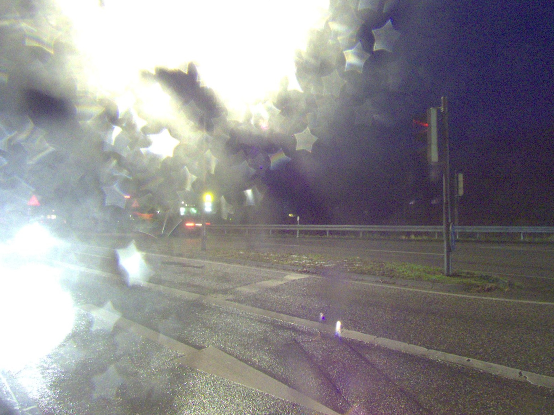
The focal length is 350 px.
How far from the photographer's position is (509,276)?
7173 mm

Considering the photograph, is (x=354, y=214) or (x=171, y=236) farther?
(x=354, y=214)

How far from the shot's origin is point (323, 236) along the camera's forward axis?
22.8 metres

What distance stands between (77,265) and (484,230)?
18194 mm

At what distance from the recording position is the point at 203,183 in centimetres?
1231

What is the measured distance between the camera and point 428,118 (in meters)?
7.29

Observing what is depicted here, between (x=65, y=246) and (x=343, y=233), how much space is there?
52.8 ft

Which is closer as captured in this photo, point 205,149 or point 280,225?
point 205,149

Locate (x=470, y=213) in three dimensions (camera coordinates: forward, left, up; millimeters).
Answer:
(23425, -13091, -393)

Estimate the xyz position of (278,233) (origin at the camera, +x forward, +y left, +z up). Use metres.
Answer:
(26.32, -0.10, -1.91)

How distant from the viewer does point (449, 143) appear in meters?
7.09

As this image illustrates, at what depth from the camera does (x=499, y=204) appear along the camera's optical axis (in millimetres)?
21591

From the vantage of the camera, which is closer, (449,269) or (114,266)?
(449,269)

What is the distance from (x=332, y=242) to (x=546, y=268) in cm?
976

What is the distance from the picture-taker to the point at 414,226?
75.9 feet

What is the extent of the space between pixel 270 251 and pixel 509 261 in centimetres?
736

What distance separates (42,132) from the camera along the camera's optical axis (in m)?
25.7

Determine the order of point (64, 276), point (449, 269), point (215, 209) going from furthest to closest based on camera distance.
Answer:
point (215, 209) > point (64, 276) > point (449, 269)

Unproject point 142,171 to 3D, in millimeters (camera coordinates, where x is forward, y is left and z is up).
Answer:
(32295, 12642, 3305)

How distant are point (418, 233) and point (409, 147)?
48.0ft

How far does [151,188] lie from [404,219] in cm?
2279

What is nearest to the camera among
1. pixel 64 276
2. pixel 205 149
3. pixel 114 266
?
pixel 64 276

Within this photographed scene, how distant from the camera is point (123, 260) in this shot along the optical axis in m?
10.7
